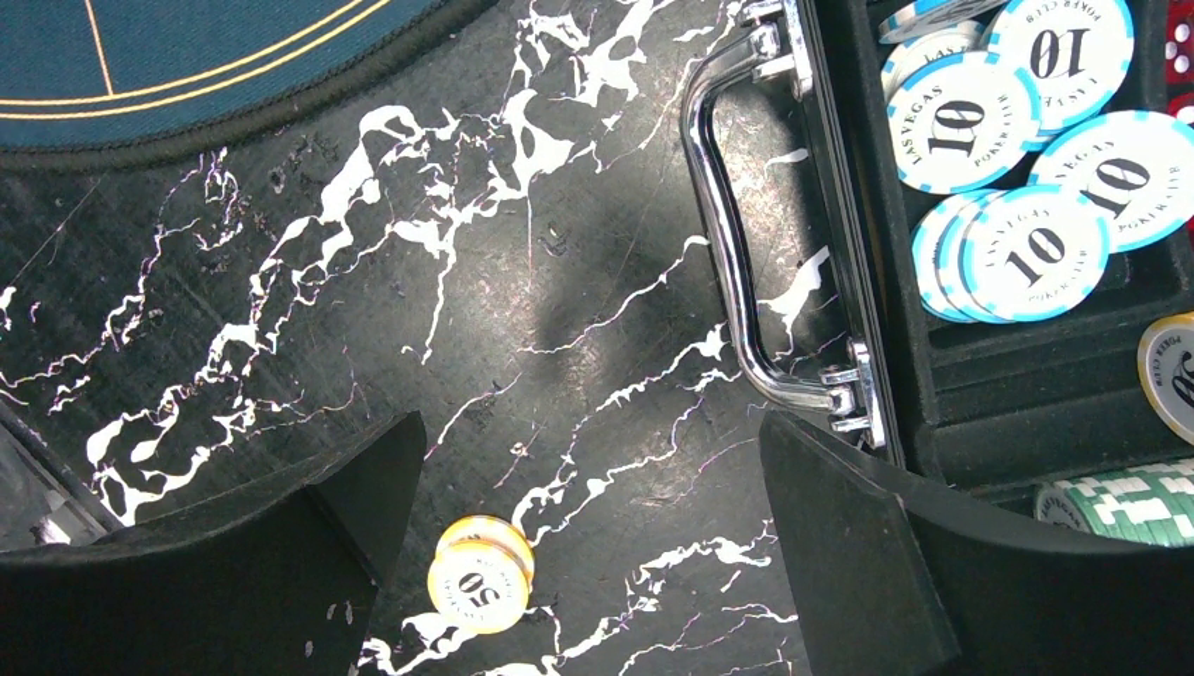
8.1 cm wide hole, the yellow chip at pixel [479, 587] pass or not
(yes/no)
yes
I'd like the distance from the camera to the yellow chip at pixel [479, 587]. I need it in centimeters.
Roughly 23.6 cm from the viewpoint.
